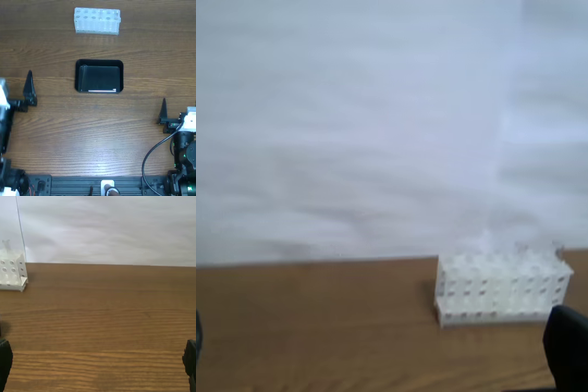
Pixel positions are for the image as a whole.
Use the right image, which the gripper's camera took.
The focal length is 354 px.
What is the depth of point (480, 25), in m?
0.51
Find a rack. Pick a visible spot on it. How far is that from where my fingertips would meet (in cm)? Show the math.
Where the fingertips would meet: at (371, 327), depth ≈ 9.7 cm
Rack: at (503, 287), depth ≈ 49.2 cm
Forward = object depth − fingertip depth = 49.2 − 9.7 = 39.5 cm
Right of the fingertips ≈ 18.5 cm
Down from the fingertips ≈ 9.1 cm
Straight-line distance = √(forward² + right² + down²) = √(39.5² + 18.5² + 9.1²) = 44.6 cm
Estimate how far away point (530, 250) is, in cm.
52.3
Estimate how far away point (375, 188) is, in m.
0.61
